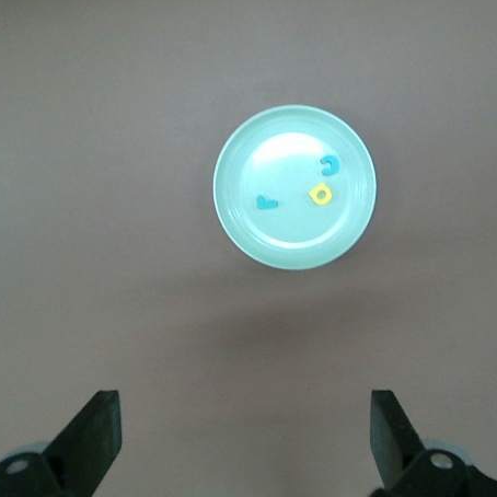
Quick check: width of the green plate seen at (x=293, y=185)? 197 millimeters
